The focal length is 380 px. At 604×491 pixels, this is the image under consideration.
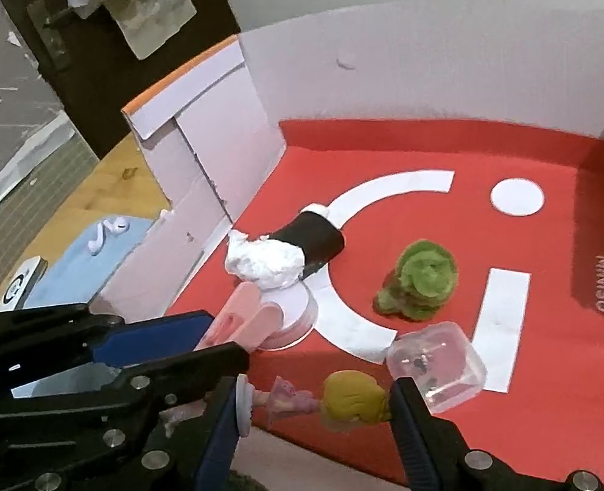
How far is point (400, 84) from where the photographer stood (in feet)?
0.73

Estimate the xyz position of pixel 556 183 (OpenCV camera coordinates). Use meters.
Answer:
(0.153, -0.042, 0.189)

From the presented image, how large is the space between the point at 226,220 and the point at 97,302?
4.43 inches

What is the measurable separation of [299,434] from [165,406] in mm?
58

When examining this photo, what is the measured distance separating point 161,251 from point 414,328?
0.507 feet

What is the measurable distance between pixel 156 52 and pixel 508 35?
1.31 m

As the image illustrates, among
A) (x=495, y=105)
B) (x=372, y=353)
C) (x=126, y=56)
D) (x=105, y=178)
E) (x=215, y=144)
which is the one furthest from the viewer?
(x=126, y=56)

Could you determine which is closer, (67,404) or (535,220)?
(67,404)

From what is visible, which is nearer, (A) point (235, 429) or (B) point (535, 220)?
(A) point (235, 429)

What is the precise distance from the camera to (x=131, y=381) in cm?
11.4

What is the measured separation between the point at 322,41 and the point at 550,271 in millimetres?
195

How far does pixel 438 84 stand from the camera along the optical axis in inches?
8.25

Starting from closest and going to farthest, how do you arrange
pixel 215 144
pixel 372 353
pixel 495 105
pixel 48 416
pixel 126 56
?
1. pixel 48 416
2. pixel 372 353
3. pixel 495 105
4. pixel 215 144
5. pixel 126 56

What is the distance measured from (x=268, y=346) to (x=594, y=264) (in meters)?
0.17

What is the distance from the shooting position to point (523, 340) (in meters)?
0.14

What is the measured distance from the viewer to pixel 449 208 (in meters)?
0.21

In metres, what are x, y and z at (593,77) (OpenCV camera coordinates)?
(0.157, -0.100, 0.145)

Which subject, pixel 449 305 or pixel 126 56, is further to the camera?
pixel 126 56

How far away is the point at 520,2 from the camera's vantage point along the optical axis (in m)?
0.14

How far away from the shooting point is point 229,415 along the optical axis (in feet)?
0.31

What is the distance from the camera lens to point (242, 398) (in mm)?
103

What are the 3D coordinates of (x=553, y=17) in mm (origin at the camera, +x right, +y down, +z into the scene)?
(129, -126, 139)

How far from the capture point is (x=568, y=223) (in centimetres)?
16.9
